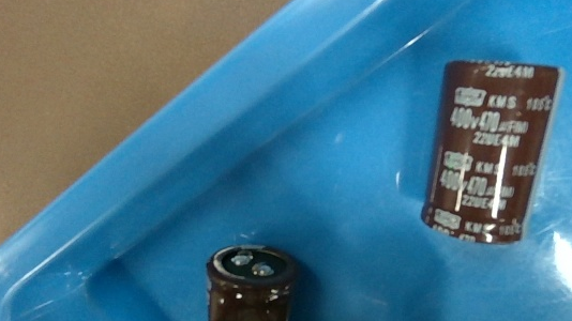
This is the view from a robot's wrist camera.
If detections are sorted by top-left-origin y in ascending order, which comes first, the dark brown capacitor at (497, 108) or the dark cylindrical electrolytic capacitor at (252, 277)? Return JSON.
Answer:
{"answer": "the dark brown capacitor"}
If this photo were mirrored horizontally, which would appear on the left, the dark cylindrical electrolytic capacitor at (252, 277) or the dark brown capacitor at (497, 108)? Return JSON.
Answer:
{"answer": "the dark brown capacitor"}
Working up from the photo's lower edge, would the dark brown capacitor at (497, 108) be met sooner than the dark cylindrical electrolytic capacitor at (252, 277)? Return JSON.
Answer:
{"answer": "no"}
